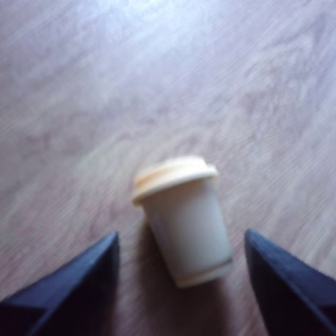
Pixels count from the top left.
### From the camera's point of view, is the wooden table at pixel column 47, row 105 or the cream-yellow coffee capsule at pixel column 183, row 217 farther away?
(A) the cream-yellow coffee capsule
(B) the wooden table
(B) the wooden table

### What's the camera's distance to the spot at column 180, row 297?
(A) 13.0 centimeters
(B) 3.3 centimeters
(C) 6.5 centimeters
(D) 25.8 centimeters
(A) 13.0 centimeters

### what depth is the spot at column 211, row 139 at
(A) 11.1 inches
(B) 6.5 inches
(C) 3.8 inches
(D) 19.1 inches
(B) 6.5 inches

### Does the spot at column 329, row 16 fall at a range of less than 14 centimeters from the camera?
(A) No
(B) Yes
(A) No

